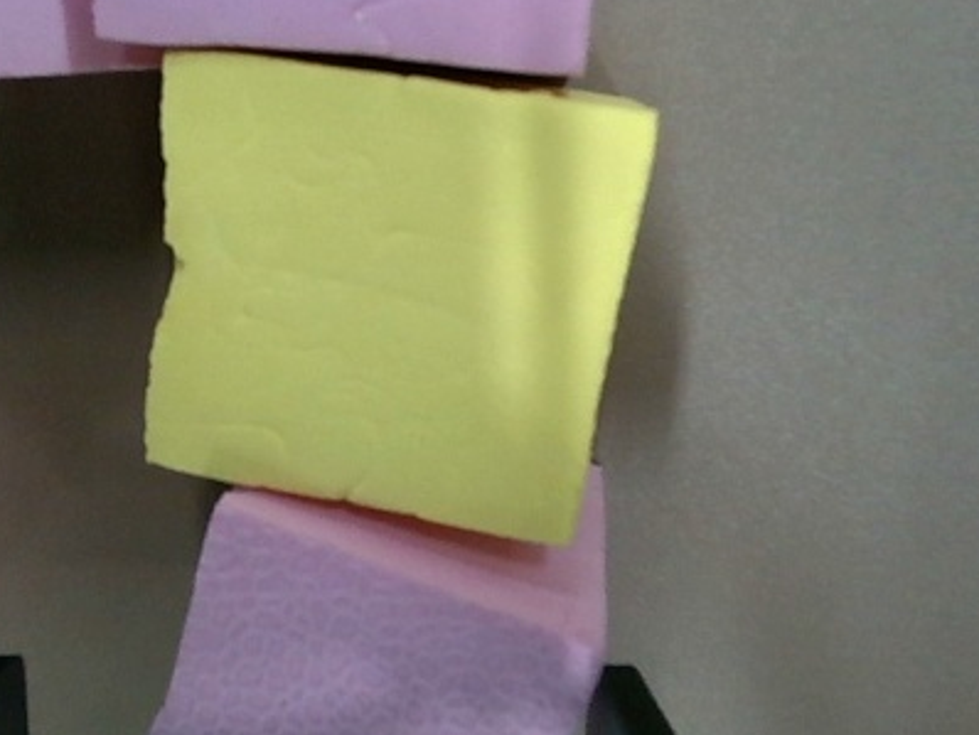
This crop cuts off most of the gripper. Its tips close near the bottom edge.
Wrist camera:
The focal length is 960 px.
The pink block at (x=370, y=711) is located 3.0 cm from the end effector's fingertips.
